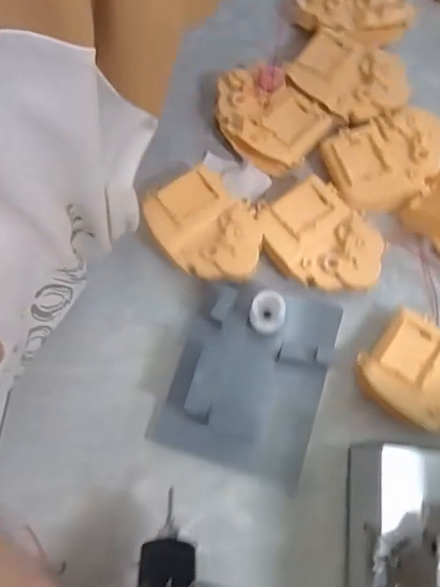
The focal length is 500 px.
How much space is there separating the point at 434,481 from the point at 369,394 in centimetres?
9.0

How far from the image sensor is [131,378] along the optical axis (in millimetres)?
384

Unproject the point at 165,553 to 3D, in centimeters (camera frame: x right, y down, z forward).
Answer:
(-3.1, 14.8, 28.5)

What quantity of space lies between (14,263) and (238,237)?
165 millimetres

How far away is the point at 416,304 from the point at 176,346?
0.618ft

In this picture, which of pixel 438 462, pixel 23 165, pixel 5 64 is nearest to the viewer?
pixel 5 64

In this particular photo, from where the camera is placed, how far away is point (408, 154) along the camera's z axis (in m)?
0.397

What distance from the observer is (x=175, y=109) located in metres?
0.437

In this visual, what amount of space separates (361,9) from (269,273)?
0.822ft

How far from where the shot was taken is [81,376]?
0.385 meters

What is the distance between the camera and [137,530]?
14.01 inches

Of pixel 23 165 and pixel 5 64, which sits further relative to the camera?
pixel 23 165

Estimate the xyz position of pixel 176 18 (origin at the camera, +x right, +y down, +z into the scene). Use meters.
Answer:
(-0.024, -0.154, 0.281)

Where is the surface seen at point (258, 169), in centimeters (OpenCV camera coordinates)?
(3.3, -10.4, 42.1)

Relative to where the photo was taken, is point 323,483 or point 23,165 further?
point 323,483

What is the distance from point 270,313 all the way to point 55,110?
0.682ft

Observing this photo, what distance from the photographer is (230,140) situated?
0.418 metres

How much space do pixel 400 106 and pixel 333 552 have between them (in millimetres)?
345

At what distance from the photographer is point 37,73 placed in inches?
8.41

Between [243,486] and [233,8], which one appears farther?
[233,8]

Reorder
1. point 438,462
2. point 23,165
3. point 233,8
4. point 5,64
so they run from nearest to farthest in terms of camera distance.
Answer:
point 5,64 < point 23,165 < point 438,462 < point 233,8

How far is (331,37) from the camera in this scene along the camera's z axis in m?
0.434

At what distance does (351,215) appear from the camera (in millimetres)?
384
